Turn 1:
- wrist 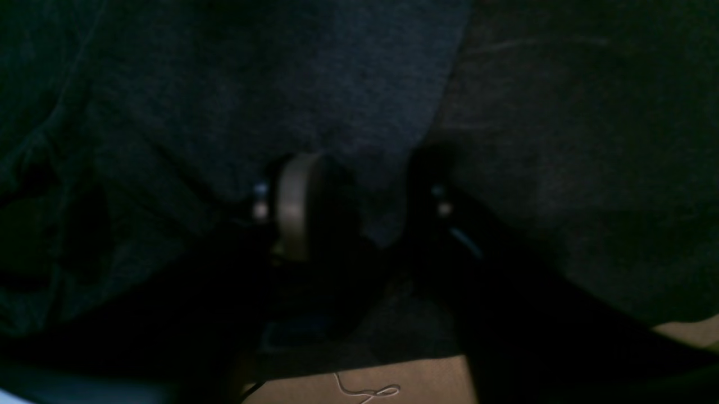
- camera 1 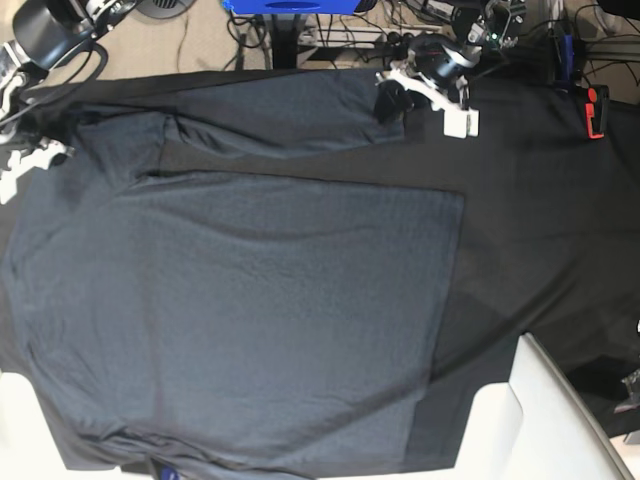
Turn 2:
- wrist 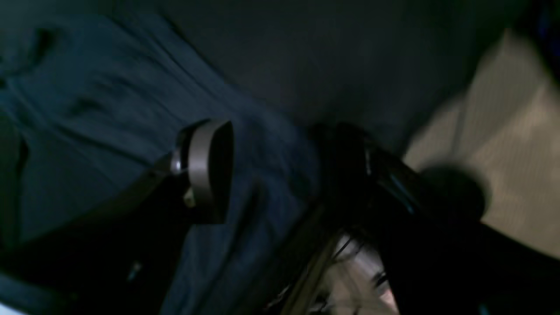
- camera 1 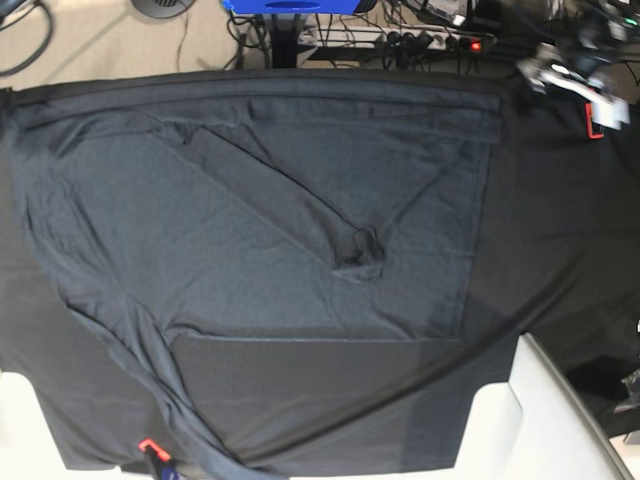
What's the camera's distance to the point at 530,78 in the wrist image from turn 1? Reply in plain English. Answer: 0.109 m, roughly.
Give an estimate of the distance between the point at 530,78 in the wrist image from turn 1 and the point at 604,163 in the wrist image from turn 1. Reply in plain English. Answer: About 0.043 m apart.
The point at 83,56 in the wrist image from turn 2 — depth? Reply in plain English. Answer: Roughly 0.244 m.
